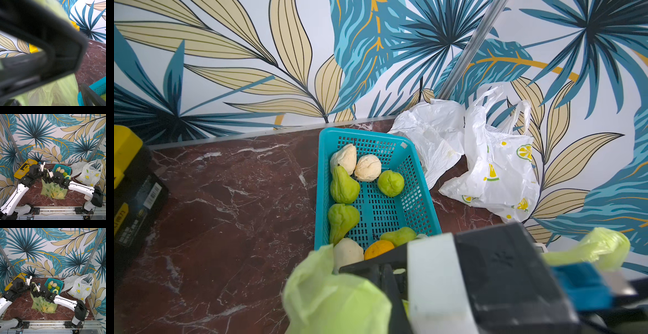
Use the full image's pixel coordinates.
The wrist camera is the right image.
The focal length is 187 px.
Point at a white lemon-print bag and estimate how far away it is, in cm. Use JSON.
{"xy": [498, 174], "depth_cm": 56.6}
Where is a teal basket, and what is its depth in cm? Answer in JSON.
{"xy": [385, 208], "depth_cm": 52.0}
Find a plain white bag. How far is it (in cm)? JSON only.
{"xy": [432, 136], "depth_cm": 58.1}
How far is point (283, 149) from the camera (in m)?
0.521
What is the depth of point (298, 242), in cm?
40.6
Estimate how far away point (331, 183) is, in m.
0.462
